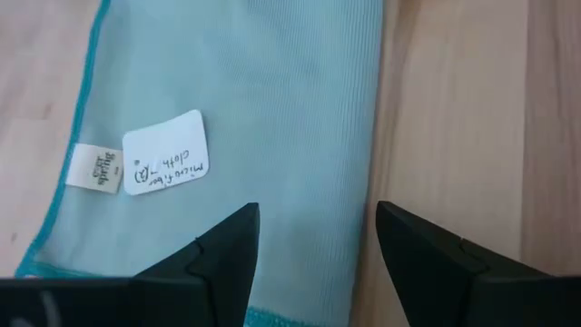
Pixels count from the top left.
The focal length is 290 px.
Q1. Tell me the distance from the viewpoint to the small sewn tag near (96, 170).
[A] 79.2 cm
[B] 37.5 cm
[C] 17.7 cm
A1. [C] 17.7 cm

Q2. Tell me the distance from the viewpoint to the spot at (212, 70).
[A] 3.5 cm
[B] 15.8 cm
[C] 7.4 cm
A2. [B] 15.8 cm

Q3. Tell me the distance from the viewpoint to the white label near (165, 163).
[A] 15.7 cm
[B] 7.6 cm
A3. [A] 15.7 cm

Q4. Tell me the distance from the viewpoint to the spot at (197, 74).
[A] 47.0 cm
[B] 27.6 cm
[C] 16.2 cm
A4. [C] 16.2 cm

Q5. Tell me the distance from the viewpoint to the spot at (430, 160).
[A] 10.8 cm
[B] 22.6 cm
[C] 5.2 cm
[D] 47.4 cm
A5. [A] 10.8 cm

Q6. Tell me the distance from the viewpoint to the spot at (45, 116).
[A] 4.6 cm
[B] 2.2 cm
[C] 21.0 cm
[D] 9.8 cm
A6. [C] 21.0 cm

